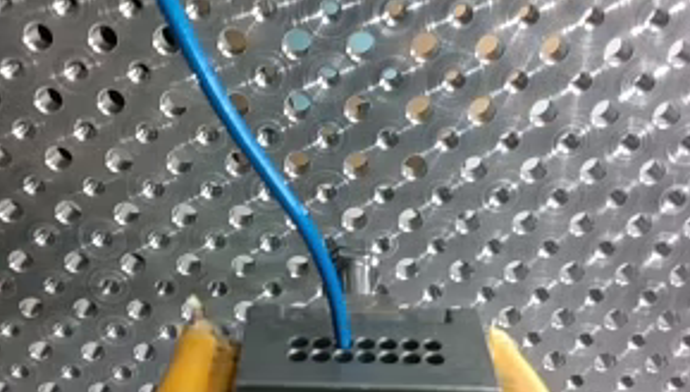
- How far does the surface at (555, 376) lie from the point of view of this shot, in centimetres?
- 28.7 cm
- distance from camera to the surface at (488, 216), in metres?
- 0.257 m
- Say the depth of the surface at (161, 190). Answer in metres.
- 0.253 m
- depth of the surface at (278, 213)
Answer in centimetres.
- 25.6 cm
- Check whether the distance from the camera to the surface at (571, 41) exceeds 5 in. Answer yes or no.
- Yes
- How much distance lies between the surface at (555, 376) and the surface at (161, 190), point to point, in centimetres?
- 17.0 cm
